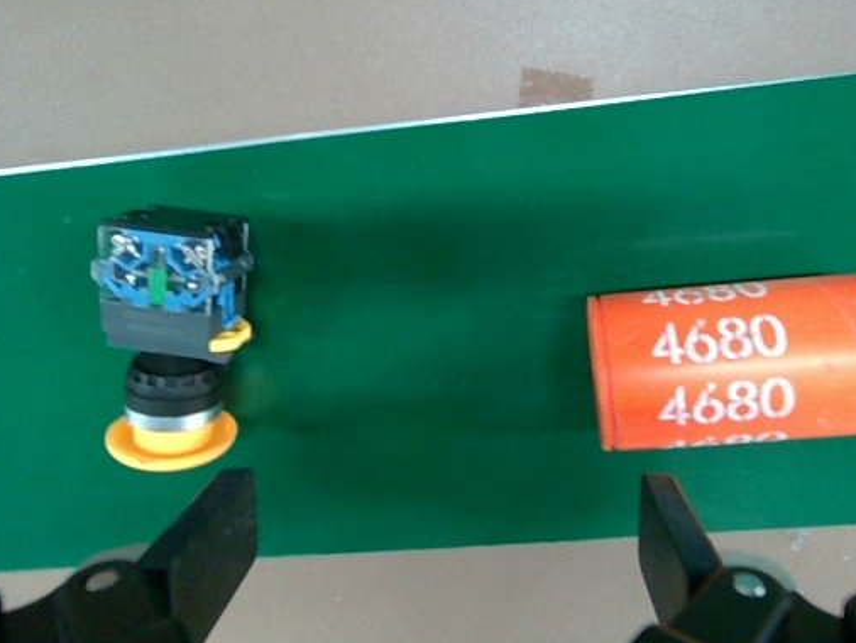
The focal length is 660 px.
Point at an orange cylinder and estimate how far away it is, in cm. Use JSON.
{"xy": [745, 361], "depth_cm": 17.6}
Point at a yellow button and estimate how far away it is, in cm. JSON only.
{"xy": [168, 335], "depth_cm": 19.7}
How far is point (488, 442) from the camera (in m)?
0.222
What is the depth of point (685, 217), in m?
0.201
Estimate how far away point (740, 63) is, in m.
0.258
